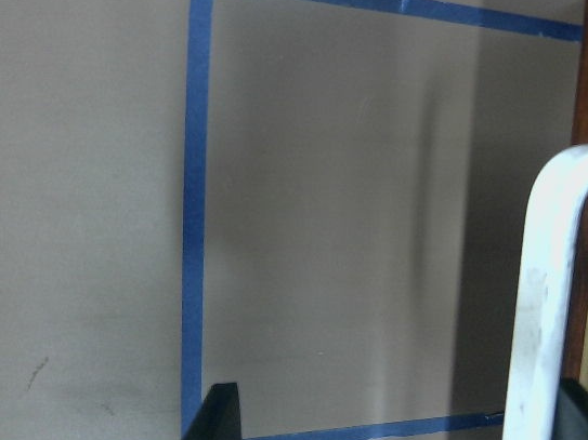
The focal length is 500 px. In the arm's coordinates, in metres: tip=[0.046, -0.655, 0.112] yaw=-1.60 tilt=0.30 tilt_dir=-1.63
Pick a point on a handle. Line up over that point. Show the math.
Handle: pixel (547, 308)
Going straight down, the gripper lands at: (309, 294)
Error right in the picture ≈ 0.030 m
Error up in the picture ≈ 0.035 m (as if seen from straight overhead; perspective puts the point's pixel below the landing spot)
Picture right, in the arm's axes = (cos(yaw), sin(yaw)) = (cos(-1.60), sin(-1.60)) = (-0.029, -1.000)
Picture up, in the arm's axes = (-sin(yaw), cos(yaw)) = (1.000, -0.029)
Move = error right * picture right + error up * picture up = 0.030 * (-0.029, -1.000) + 0.035 * (1.000, -0.029) = (0.034, -0.031) m
Goal = tip + move = (0.046, -0.655) + (0.034, -0.031) = (0.080, -0.686) m
Distance to move = sqrt(0.034^2 + (-0.031)^2) = 0.046 m
Already lined up (within 0.02 m)? 0.046 >= 0.02, so no
